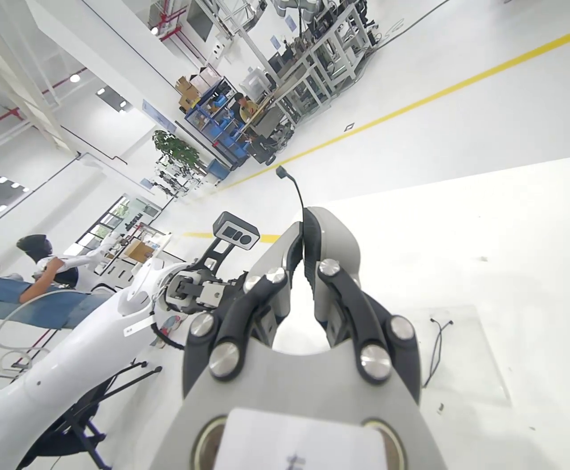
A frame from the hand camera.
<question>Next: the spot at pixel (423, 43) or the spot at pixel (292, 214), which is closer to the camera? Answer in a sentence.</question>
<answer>The spot at pixel (292, 214) is nearer.</answer>
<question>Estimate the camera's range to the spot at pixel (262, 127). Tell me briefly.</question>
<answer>About 12.8 feet.</answer>
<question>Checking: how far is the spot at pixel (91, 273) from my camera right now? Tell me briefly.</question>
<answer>Somewhere near 7.3 feet.</answer>
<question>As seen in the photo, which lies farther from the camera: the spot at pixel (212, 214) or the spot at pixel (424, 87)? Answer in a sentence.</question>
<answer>The more distant is the spot at pixel (212, 214).</answer>
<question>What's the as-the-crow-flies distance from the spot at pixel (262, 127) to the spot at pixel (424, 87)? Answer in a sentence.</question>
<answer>It's about 9.3 feet.</answer>
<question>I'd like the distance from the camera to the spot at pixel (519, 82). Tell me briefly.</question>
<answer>Roughly 4.2 feet.</answer>
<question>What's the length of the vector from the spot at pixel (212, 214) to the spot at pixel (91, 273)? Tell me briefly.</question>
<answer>About 6.5 feet, straight-line.</answer>
